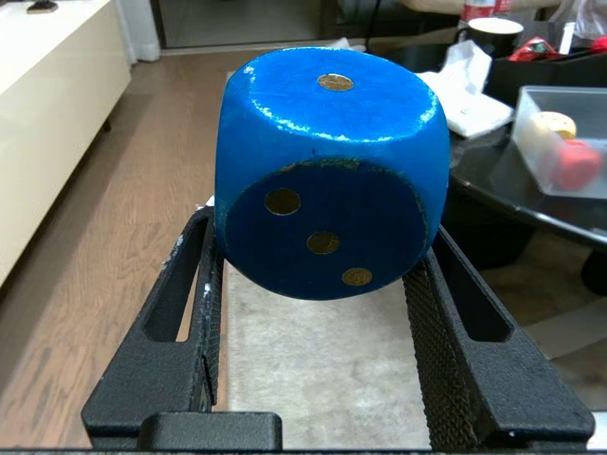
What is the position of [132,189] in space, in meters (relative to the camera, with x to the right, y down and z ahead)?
(-0.529, -0.117, 1.242)

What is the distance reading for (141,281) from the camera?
967 mm

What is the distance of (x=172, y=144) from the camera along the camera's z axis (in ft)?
4.789

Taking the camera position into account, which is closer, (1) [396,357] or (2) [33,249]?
(1) [396,357]

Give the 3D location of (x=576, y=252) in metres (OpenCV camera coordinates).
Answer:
(0.662, 0.061, 1.049)

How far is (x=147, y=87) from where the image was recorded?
183.9 centimetres

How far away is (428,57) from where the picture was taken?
0.882m

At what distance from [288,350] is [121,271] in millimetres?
469

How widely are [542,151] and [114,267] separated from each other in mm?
917

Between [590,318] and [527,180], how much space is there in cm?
51.5

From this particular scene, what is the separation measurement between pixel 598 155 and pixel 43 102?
43.97 inches

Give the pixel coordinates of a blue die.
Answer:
(331, 170)

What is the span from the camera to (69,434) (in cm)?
69.8

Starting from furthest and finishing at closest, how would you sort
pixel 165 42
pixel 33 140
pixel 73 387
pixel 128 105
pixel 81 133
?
pixel 165 42, pixel 128 105, pixel 81 133, pixel 33 140, pixel 73 387

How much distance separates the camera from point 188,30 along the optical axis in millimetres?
2393

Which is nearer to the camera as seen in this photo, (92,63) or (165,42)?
(92,63)

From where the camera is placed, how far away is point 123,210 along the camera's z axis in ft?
3.838

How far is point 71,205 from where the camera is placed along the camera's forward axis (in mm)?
1177
